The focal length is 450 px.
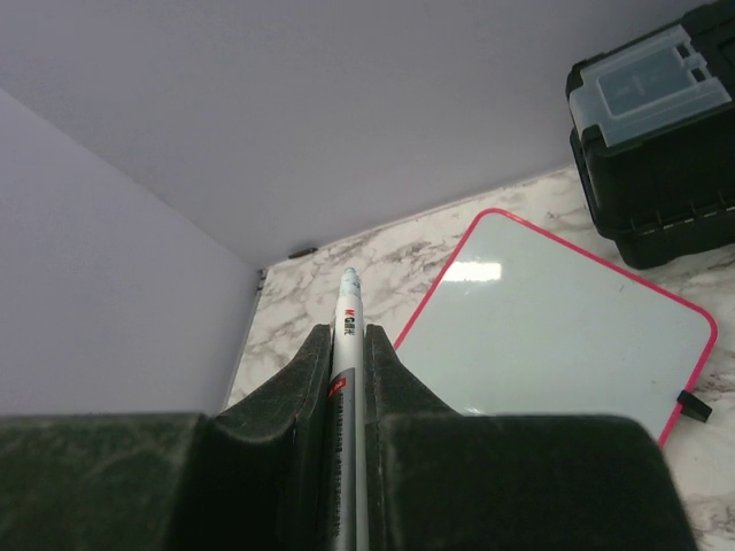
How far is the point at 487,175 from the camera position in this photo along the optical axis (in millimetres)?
775

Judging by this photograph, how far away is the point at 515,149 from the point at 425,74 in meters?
0.20

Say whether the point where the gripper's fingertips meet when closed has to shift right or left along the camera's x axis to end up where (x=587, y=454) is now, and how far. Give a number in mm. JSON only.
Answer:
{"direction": "right", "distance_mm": 23}

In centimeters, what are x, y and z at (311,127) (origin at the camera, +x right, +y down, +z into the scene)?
(-9.6, -24.6, 73.9)

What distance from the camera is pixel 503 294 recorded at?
51.0 centimetres

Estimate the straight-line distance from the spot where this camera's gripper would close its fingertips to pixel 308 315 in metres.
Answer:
0.77

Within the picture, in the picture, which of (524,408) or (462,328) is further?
(462,328)

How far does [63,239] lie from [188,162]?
0.25 m

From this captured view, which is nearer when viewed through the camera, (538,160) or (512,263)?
(512,263)

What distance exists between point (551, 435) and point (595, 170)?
1.642 feet

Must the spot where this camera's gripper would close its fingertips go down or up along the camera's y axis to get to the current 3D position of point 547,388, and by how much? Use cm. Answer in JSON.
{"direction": "down", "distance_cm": 9.7}

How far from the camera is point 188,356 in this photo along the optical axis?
0.91 meters

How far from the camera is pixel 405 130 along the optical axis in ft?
2.36

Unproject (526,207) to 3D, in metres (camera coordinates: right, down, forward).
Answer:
(0.256, -0.116, 0.738)

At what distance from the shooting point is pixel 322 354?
0.12 m

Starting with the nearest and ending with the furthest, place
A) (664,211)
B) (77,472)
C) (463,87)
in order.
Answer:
(77,472) → (664,211) → (463,87)

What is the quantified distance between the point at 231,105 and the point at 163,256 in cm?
36.7

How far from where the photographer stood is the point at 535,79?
61.9 centimetres

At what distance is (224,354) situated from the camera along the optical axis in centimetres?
98.6

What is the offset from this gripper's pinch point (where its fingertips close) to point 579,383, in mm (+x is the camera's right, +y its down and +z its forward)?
(225, 91, 320)

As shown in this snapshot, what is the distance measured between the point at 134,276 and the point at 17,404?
0.933 ft

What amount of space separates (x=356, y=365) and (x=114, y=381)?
80.7 cm

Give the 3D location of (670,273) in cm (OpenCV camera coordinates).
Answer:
(36.9, -0.5, 54.9)

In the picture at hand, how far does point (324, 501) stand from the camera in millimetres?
88

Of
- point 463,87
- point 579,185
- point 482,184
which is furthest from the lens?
point 482,184

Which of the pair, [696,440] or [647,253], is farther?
[647,253]

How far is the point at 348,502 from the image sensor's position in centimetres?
8.5
